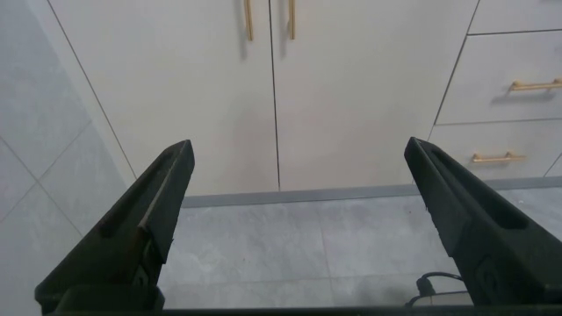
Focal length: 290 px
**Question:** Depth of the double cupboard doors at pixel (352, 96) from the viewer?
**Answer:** ~0.680 meters.

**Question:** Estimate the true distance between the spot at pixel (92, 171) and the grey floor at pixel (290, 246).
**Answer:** ~0.570 meters.

